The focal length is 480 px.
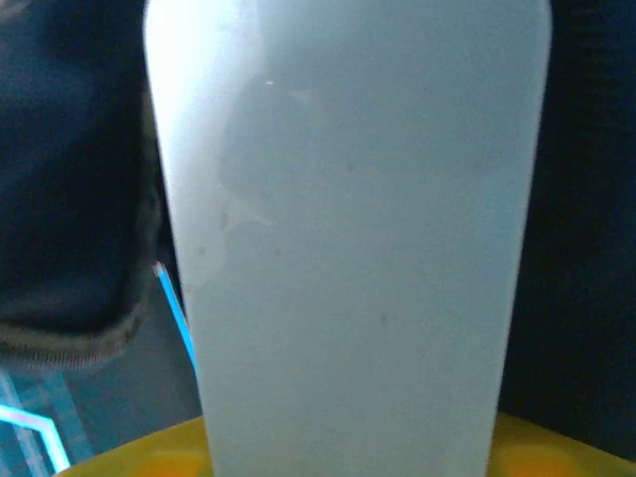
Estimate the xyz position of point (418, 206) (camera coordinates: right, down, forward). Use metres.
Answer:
(0.010, -0.003, 0.045)

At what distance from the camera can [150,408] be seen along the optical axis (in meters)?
0.756

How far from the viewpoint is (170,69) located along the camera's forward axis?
45 millimetres

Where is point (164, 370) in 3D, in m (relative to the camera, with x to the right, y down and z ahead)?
(-0.244, 0.211, 0.776)

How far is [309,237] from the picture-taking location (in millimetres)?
48

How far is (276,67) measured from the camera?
4.3 centimetres

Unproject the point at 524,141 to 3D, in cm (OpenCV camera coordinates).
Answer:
(1.9, -0.9, 4.3)

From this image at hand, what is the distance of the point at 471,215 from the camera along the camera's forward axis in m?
0.045

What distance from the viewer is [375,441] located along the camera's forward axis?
0.054 meters

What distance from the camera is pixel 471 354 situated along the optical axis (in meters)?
0.050

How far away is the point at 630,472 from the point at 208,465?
5.8 cm

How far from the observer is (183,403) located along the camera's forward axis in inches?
30.74

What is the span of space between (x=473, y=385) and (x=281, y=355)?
21 millimetres

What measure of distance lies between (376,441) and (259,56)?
43mm

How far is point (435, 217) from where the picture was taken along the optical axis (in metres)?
0.046

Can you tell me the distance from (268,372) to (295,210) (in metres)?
0.019
